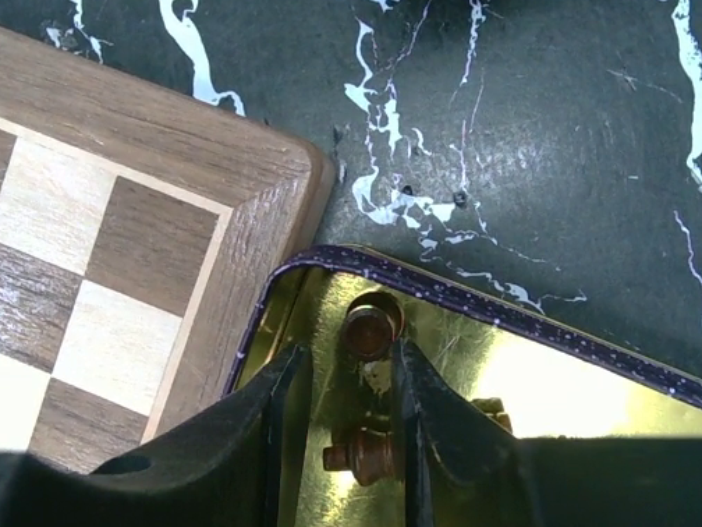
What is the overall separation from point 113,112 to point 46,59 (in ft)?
0.08

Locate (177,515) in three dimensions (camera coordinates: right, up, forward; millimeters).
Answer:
(-15, -22, 53)

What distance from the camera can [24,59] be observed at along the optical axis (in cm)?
17.0

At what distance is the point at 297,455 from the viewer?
0.13 meters

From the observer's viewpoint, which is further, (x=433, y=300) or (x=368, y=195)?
(x=368, y=195)

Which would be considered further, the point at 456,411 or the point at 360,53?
the point at 360,53

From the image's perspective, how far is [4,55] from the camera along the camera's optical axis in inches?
6.71

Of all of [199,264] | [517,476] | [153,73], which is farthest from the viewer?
[153,73]

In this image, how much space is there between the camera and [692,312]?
0.17 meters

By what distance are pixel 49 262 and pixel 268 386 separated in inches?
3.74

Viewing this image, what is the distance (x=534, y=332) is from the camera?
130 mm

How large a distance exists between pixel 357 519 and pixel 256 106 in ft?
0.43

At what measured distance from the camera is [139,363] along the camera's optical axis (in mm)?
169

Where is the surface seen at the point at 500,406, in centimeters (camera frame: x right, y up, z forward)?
(4.5, -4.3, 17.7)

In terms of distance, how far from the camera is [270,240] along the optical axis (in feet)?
0.54

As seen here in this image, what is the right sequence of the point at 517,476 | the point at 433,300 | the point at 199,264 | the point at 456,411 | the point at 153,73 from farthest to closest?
the point at 153,73, the point at 199,264, the point at 433,300, the point at 456,411, the point at 517,476

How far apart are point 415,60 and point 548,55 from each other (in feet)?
0.13

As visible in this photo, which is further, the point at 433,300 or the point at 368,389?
the point at 368,389

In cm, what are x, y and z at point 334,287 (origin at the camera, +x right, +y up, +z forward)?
(-0.4, -0.7, 17.6)

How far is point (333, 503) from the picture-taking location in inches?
7.30

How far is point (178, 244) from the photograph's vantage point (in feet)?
0.55

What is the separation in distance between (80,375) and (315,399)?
0.07 m

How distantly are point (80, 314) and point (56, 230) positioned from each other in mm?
24
